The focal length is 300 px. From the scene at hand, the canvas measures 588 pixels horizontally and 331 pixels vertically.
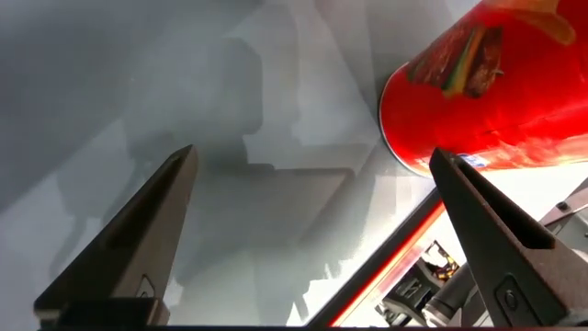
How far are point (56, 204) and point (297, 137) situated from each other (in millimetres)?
122

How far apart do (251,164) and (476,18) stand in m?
0.11

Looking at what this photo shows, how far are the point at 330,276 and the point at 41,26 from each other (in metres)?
0.19

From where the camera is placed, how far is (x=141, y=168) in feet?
0.49

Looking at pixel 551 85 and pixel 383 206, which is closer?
pixel 551 85

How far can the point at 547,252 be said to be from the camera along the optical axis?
7.7 centimetres

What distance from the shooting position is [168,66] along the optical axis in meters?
0.16

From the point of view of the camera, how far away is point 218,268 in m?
0.15

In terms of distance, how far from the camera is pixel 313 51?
164mm

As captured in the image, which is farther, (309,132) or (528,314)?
(309,132)

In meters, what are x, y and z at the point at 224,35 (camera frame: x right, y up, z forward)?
(-0.037, 0.073, 0.160)

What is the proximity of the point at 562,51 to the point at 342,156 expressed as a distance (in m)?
0.10

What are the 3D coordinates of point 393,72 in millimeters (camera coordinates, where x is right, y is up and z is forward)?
(56, 55, 167)

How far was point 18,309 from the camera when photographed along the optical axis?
0.14 metres

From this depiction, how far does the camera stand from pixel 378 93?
0.17 m

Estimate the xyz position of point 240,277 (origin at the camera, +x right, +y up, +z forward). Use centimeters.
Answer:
(-2.6, -5.2, 14.8)

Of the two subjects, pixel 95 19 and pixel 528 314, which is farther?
pixel 95 19

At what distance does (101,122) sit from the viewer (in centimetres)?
15.0

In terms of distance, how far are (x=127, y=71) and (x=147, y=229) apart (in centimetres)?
10.8

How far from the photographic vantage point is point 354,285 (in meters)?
0.15

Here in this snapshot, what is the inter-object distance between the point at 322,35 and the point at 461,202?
114 mm
